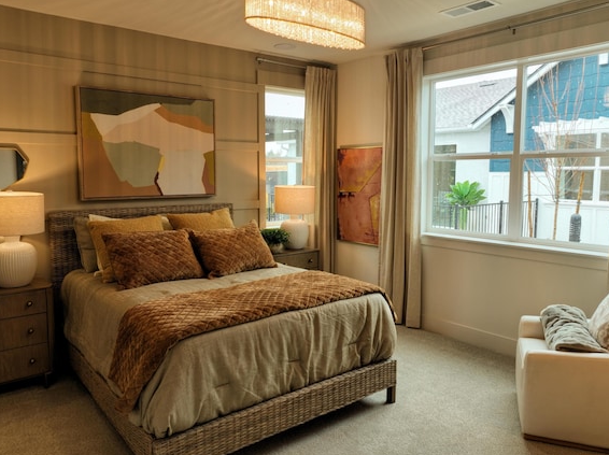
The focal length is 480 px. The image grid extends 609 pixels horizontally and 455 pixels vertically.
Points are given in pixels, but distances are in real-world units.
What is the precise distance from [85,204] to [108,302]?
1.25m

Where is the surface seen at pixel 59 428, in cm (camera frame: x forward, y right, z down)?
(273, -138, 113)

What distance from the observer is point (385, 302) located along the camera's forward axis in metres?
3.02

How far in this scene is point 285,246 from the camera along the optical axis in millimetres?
4645

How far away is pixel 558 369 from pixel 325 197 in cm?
303

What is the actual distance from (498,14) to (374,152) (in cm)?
163

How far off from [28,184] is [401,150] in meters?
3.06

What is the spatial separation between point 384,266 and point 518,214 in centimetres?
130

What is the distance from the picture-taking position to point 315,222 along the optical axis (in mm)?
5129

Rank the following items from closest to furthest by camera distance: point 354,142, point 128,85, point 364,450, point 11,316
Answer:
point 364,450
point 11,316
point 128,85
point 354,142

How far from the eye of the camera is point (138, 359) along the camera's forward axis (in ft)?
7.43

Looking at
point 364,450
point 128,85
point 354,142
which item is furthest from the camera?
point 354,142

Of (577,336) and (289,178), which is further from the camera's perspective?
(289,178)

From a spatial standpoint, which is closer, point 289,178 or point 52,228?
point 52,228

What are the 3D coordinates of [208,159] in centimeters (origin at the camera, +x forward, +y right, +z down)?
(433, -87, -61)

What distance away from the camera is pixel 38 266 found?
11.6 ft

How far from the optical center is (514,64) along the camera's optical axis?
12.2ft

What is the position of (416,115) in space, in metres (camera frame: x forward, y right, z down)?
(4.23, 1.00, -0.99)

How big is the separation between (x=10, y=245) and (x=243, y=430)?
2008 millimetres

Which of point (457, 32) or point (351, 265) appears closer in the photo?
point (457, 32)

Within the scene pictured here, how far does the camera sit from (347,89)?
4994 millimetres

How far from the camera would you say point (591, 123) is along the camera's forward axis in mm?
3389

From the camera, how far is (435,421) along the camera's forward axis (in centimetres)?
281
